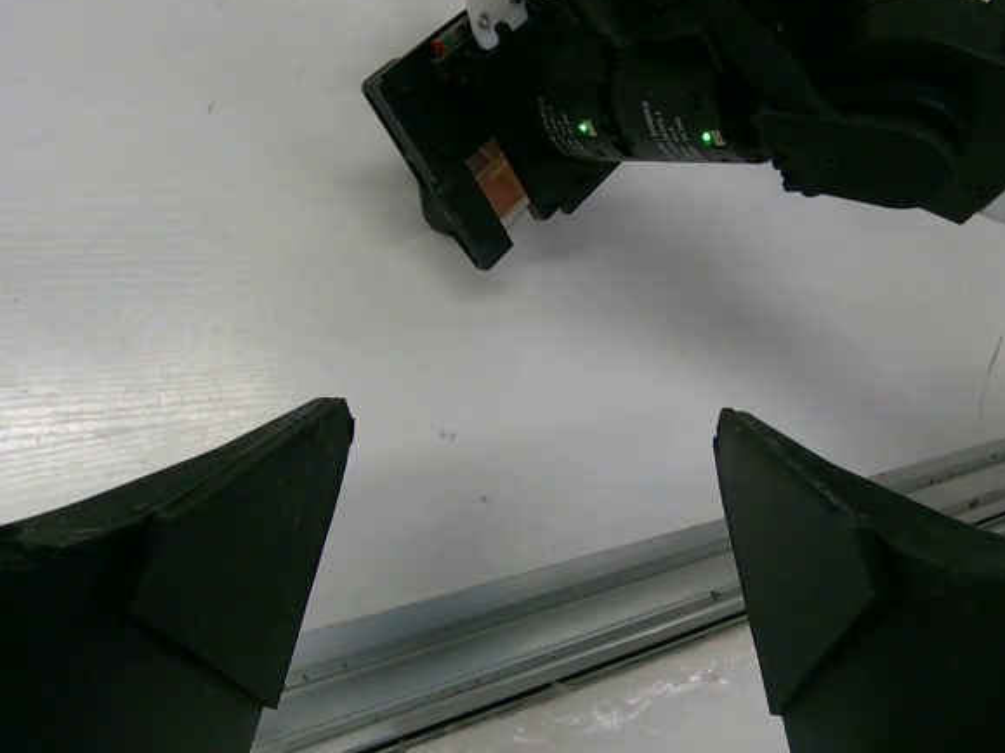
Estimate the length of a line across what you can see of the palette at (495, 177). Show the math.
Physical span ≈ 3.6 cm
Endpoints: (479, 148), (516, 215)
Span in pixels = sqrt((516 - 479)^2 + (215 - 148)^2) = 77 px
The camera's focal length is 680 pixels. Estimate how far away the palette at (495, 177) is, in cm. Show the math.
Depth = focal length * physical span / span in pixels = 680 * 3.6 / 77 = 31.8 cm
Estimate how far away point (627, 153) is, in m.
0.271
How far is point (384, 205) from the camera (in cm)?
37.7
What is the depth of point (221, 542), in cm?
9.4
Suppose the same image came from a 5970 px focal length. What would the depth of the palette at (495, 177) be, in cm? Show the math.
Depth = focal length * physical span / span in pixels = 5970 * 3.6 / 77 = 279.1 cm
